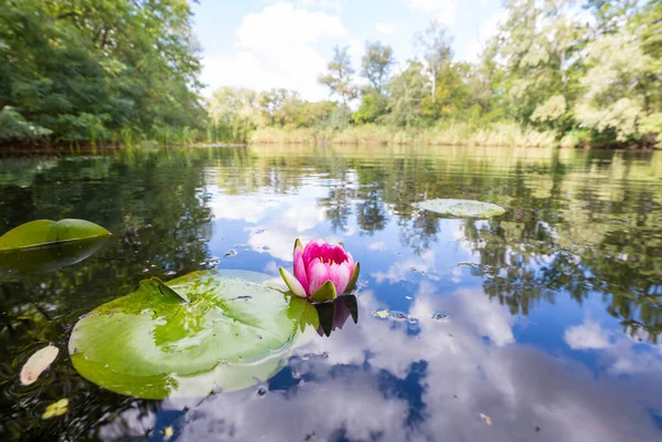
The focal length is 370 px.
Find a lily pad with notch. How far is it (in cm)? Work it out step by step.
Location: (190, 335)
Opposite edges: (71, 353), (318, 319)
Size in pixels = sqrt((318 - 71)^2 + (353 - 319)^2) = 249 px
True size ≈ 22.4 cm
Depth = focal length * true size / size in pixels = 370 * 22.4 / 249 = 33.3 cm
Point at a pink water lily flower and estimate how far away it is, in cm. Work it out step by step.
Location: (321, 271)
Opposite edges: (280, 273), (359, 270)
Size in pixels = sqrt((359 - 280)^2 + (273 - 270)^2) = 79 px
True size ≈ 8.4 cm
Depth = focal length * true size / size in pixels = 370 * 8.4 / 79 = 39.3 cm
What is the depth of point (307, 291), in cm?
39.6
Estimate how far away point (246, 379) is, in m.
0.303
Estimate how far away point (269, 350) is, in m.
0.326
